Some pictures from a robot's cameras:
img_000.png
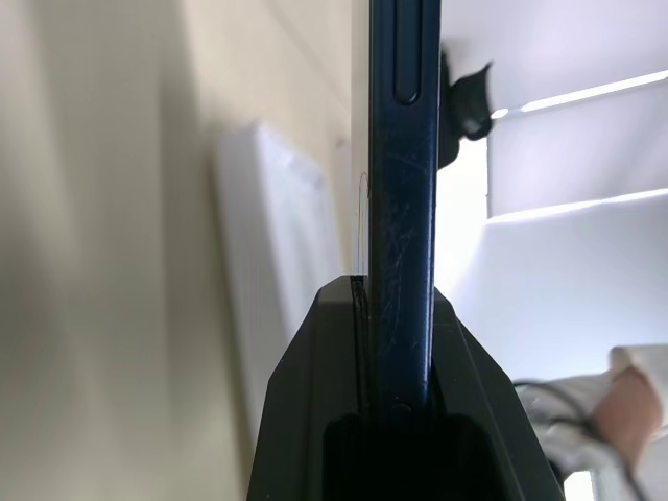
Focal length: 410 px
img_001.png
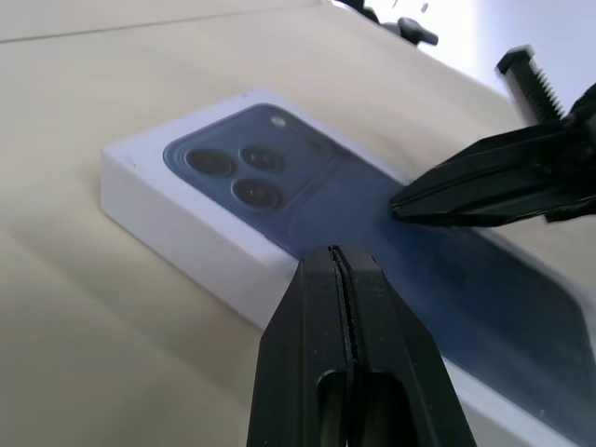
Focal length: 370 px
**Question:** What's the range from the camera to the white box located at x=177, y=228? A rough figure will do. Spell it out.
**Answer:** one hundred twelve millimetres

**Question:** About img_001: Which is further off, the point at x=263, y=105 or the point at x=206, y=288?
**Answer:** the point at x=263, y=105

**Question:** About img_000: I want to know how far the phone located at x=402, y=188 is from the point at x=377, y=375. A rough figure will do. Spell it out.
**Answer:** twenty-eight millimetres

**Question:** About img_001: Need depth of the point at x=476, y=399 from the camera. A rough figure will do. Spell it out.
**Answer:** ninety-six millimetres

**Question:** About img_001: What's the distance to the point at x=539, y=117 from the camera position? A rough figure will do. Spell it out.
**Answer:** one hundred fifty-nine millimetres

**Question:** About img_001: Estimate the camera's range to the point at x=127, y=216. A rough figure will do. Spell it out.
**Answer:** one hundred twenty-three millimetres

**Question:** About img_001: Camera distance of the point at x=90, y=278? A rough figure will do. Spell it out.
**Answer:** one hundred nineteen millimetres

